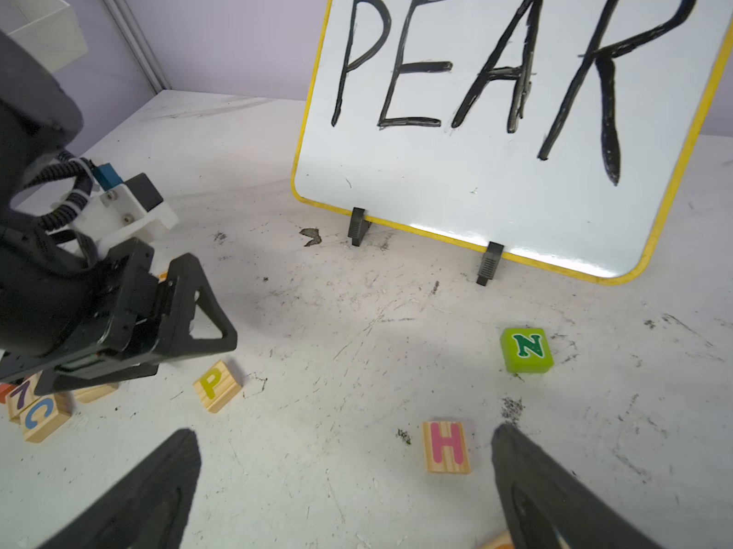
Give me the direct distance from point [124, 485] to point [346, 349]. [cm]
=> About 22.4 centimeters, straight-line.
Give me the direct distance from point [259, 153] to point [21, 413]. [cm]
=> About 39.8 centimeters, straight-line.
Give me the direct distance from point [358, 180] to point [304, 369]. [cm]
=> About 19.7 centimeters, straight-line.
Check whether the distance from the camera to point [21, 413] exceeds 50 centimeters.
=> nope
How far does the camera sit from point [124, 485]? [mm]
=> 68 millimeters or so.
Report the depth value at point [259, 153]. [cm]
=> About 47.6 centimeters from the camera.
